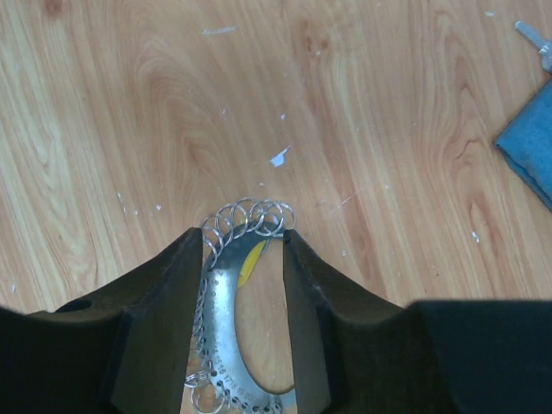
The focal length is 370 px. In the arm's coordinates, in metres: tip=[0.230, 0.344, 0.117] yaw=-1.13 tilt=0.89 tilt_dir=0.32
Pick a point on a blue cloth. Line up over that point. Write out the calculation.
Blue cloth: at (530, 144)
Where the gripper would land: (225, 220)
Gap right in the picture ≈ 0.214 m
Gap up in the picture ≈ 0.055 m
Picture right, in the arm's axes = (cos(yaw), sin(yaw)) = (cos(-1.13), sin(-1.13)) = (0.427, -0.904)
Picture up, in the arm's axes = (-sin(yaw), cos(yaw)) = (0.904, 0.427)
Move = gap right × picture right + gap up × picture up = 0.214 × (0.427, -0.904) + 0.055 × (0.904, 0.427) = (0.141, -0.170) m
Target = tip + move = (0.230, 0.344) + (0.141, -0.170) = (0.371, 0.174) m
Distance to move = √(0.141² + (-0.170)²) = 0.221 m
Lined up before moving (within 0.02 m)? 0.221 ≥ 0.02, so no
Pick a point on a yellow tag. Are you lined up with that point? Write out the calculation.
Yellow tag: at (253, 258)
Where the gripper would land: (225, 220)
Gap right in the picture ≈ 0.018 m
Gap up in the picture ≈ -0.024 m
Picture right, in the arm's axes = (cos(yaw), sin(yaw)) = (cos(-1.13), sin(-1.13)) = (0.427, -0.904)
Picture up, in the arm's axes = (-sin(yaw), cos(yaw)) = (0.904, 0.427)
Move = gap right × picture right + gap up × picture up = 0.018 × (0.427, -0.904) + (-0.024) × (0.904, 0.427) = (-0.014, -0.027) m
Target = tip + move = (0.230, 0.344) + (-0.014, -0.027) = (0.216, 0.317) m
Distance to move = √((-0.014)² + (-0.027)²) = 0.030 m
Lined up (within 0.02 m)? 0.030 ≥ 0.02, so no
